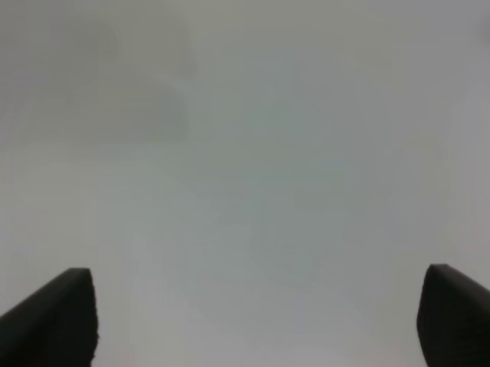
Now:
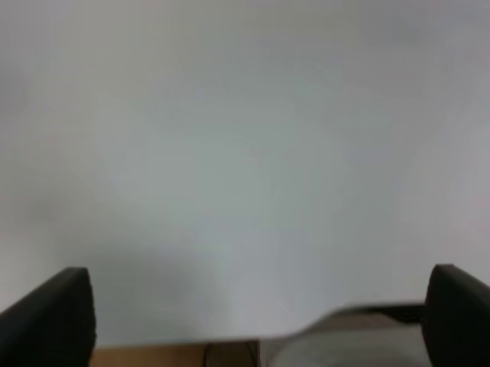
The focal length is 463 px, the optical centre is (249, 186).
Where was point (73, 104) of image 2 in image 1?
out of view
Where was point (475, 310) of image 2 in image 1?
on the gripper
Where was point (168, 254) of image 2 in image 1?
out of view
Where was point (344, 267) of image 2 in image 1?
out of view
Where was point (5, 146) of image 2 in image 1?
out of view
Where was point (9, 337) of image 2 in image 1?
on the gripper
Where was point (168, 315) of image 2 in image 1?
out of view
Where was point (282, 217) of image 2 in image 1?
out of view
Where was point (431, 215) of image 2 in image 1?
out of view
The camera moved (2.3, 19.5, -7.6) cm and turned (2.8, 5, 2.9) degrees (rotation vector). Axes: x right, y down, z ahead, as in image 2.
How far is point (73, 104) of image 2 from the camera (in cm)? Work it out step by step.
Same point in image 1: out of view, so can't triangulate
Depth by eye ~ 30.2 cm
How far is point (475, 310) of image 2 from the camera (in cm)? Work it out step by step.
Same point in image 1: it moves with the camera, so can't triangulate
Depth by eye ~ 9.9 cm
